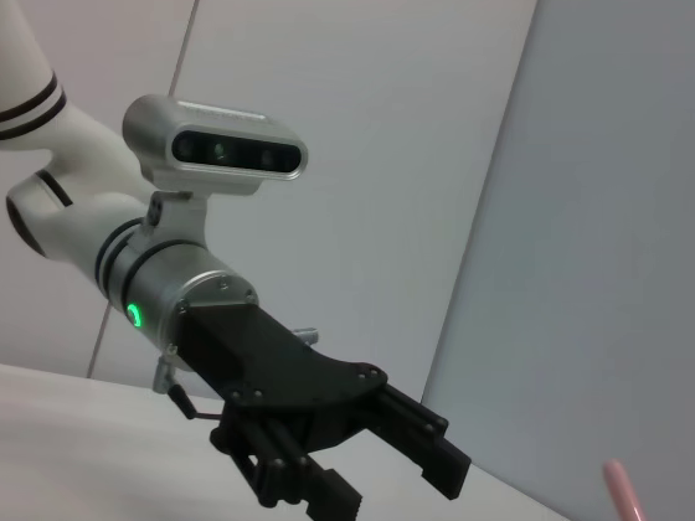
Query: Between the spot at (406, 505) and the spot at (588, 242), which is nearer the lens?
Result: Depth-wise, of the spot at (588, 242) and the spot at (406, 505), the nearer is the spot at (406, 505).
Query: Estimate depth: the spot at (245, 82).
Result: Along the camera's viewing axis, the spot at (245, 82) is 79.3 centimeters out.
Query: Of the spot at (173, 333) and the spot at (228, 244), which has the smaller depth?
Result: Looking at the spot at (173, 333) and the spot at (228, 244), what sits nearer the lens is the spot at (173, 333).
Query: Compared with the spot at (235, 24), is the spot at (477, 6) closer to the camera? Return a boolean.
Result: False
